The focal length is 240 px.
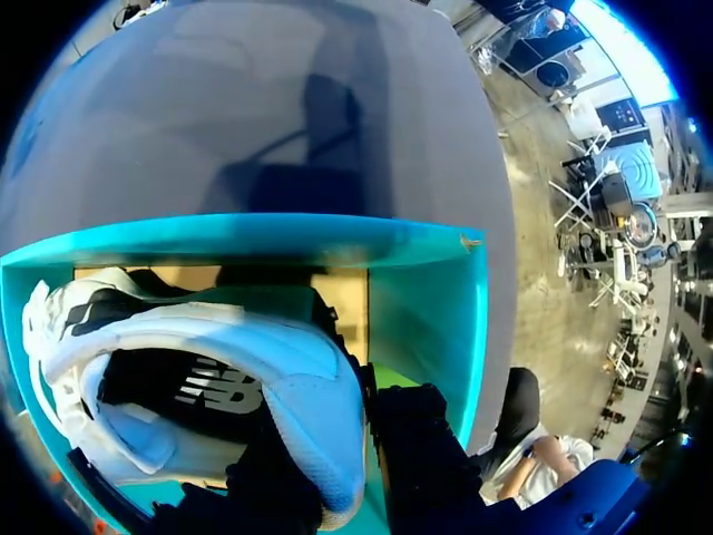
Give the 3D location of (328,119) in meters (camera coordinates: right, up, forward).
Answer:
(-0.028, 0.163, 0.212)

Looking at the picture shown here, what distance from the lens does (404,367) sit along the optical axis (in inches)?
5.75

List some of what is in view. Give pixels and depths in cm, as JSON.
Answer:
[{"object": "box wall", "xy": [425, 300], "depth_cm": 12.5}]

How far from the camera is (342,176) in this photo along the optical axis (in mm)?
216

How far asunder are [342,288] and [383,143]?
162 millimetres

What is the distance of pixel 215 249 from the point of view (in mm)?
85

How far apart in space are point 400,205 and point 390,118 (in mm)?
112

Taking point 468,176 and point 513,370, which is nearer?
point 468,176

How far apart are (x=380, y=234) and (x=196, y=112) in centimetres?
26.5

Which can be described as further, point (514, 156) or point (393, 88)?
point (514, 156)

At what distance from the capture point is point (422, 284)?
127 mm

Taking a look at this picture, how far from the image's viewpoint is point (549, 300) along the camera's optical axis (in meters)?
1.513

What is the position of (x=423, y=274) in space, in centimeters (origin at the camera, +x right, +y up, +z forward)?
(3.8, -0.1, 12.6)

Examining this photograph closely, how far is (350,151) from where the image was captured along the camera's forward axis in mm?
219

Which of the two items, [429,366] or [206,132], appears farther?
[206,132]

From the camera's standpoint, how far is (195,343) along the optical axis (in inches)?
2.85

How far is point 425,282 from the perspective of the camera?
0.408ft

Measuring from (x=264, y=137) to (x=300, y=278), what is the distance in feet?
0.478
